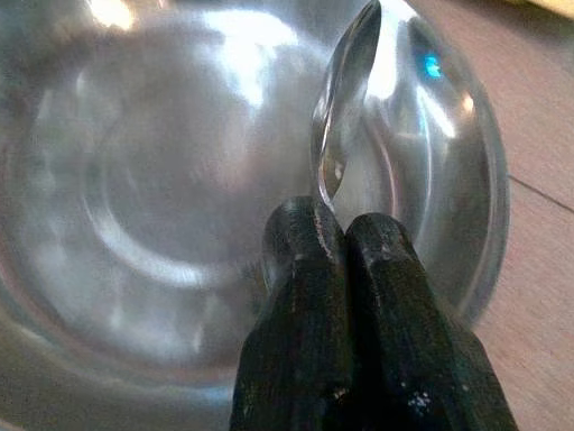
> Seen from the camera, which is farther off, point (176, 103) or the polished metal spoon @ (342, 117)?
Point (176, 103), by depth.
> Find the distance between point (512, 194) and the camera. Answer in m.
I'd estimate 0.165 m.
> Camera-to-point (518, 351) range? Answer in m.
I'd estimate 0.133 m.
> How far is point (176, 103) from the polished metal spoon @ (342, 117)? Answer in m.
About 0.069 m apart.
